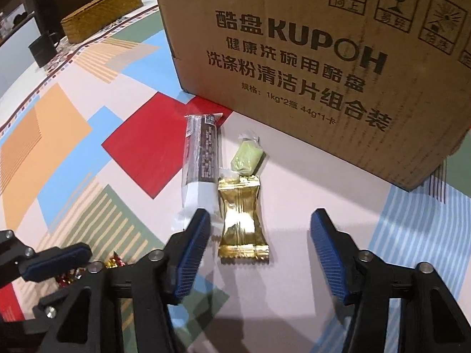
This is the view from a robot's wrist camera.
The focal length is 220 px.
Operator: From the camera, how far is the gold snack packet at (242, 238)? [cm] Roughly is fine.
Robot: About 12 cm
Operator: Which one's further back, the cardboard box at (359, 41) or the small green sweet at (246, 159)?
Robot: The small green sweet
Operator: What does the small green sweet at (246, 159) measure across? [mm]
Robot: About 17 mm
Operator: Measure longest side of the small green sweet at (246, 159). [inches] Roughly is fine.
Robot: About 1 in
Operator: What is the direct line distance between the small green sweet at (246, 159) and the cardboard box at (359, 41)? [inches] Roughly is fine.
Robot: About 4 in
